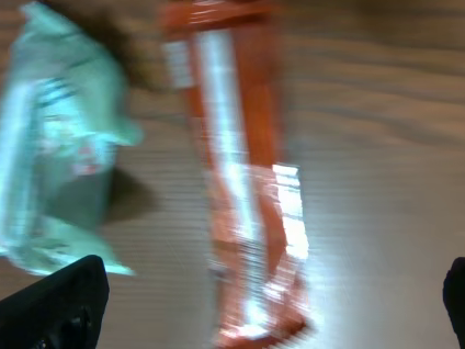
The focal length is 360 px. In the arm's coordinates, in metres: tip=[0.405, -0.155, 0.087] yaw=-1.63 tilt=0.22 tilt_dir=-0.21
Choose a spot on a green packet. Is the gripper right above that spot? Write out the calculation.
Green packet: at (63, 125)
Where the gripper would land: (266, 179)
Offset right in the image ≈ -0.078 m
Offset up in the image ≈ 0.032 m
Image right, in the arm's axes = (cos(yaw), sin(yaw)) = (cos(-1.63), sin(-1.63)) = (-0.059, -0.998)
Image up, in the arm's axes = (-sin(yaw), cos(yaw)) = (0.998, -0.059)
Move = offset right × image right + offset up × image up = -0.078 × (-0.059, -0.998) + 0.032 × (0.998, -0.059) = (0.037, 0.076) m
Goal = tip + move = (0.405, -0.155) + (0.037, 0.076) = (0.442, -0.079) m
Distance to move = √(0.037² + 0.076²) = 0.085 m
Lined up (within 0.02 m)? 0.085 ≥ 0.02, so no
